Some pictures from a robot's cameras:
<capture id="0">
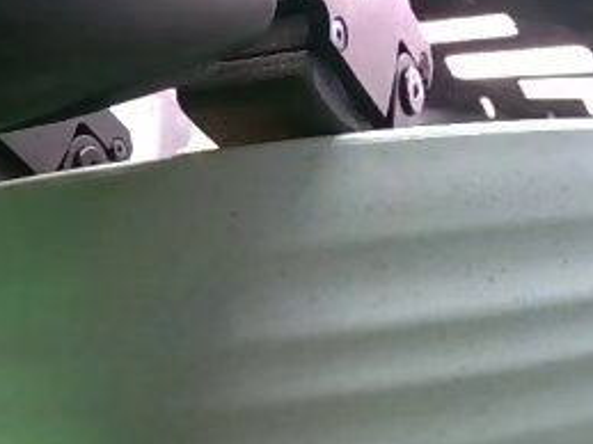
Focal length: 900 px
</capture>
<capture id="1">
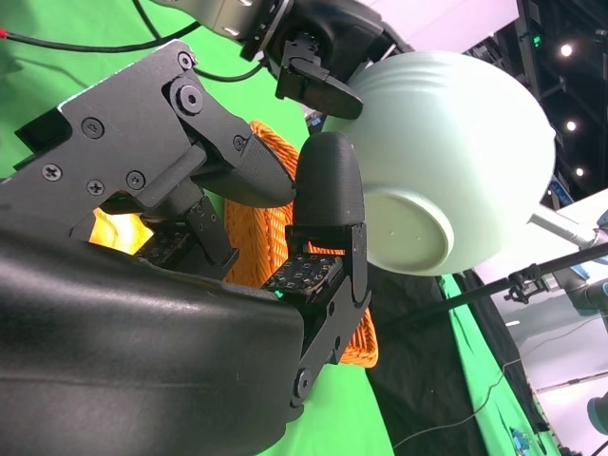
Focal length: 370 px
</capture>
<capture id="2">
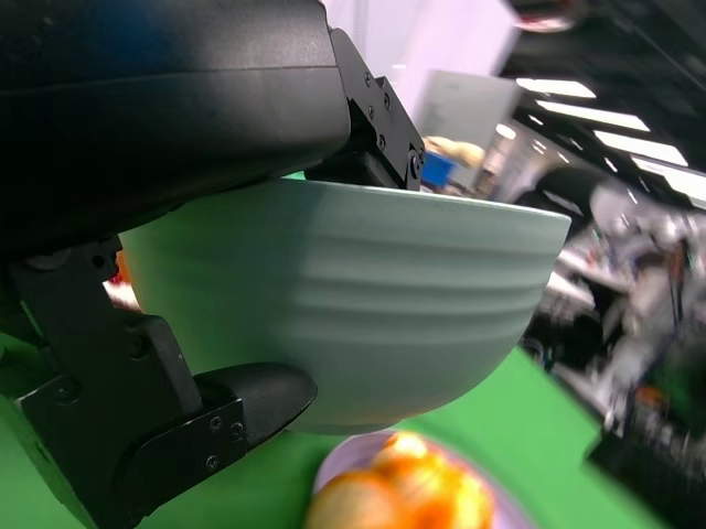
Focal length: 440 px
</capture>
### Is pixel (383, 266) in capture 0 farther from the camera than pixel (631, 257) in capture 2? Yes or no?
no

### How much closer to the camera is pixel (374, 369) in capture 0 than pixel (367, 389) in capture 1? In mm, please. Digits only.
435

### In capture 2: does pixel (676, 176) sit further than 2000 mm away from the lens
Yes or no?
yes

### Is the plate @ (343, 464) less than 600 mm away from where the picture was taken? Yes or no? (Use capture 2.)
yes

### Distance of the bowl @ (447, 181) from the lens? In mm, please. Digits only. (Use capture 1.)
249

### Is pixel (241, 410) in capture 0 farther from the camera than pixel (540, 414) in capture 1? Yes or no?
no

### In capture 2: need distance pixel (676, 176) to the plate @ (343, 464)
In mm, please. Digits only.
5625

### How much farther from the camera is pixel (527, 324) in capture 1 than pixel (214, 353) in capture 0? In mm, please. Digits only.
1370

